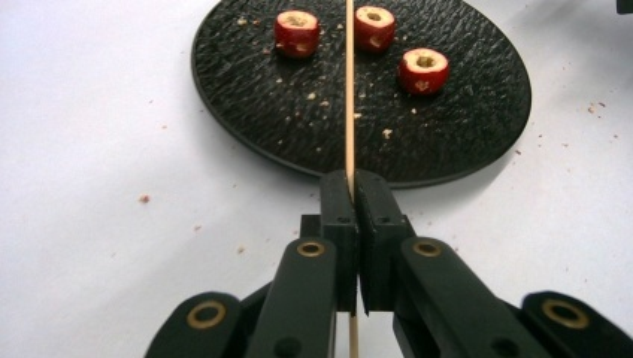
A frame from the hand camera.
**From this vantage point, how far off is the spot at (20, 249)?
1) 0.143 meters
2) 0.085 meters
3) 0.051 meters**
1

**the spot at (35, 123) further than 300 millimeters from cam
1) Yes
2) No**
2

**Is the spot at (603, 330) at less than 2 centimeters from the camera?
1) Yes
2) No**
2

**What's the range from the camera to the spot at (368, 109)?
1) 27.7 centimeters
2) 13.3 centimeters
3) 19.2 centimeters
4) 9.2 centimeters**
3

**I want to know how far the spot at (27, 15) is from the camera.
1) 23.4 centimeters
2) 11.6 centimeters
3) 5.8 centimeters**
1

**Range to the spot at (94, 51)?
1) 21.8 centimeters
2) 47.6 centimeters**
1

